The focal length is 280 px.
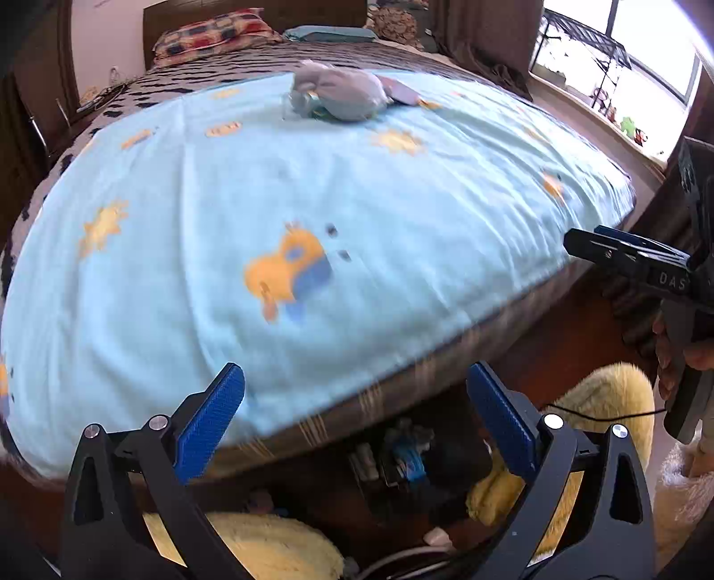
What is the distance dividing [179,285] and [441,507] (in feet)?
1.885

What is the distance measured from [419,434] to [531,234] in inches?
17.34

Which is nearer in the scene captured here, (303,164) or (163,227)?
(163,227)

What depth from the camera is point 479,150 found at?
0.254 meters

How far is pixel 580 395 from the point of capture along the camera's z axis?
269mm

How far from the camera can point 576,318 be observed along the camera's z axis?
0.793 metres

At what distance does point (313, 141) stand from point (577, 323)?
1.062 metres

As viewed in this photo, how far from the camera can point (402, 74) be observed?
487mm

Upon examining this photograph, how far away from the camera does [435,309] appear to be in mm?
154

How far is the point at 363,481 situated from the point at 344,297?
0.487 meters

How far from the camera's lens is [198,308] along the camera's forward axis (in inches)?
4.77

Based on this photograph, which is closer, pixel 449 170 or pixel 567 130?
pixel 449 170

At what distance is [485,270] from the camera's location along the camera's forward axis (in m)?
0.168

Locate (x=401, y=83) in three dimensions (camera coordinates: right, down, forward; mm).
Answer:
(55, -256, 272)

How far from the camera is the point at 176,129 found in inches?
9.94

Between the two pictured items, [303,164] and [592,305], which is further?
[592,305]

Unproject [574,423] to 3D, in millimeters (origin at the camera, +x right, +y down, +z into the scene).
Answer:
(281, 175, 239)

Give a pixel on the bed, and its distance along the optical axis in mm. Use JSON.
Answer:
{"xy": [277, 210], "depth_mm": 165}
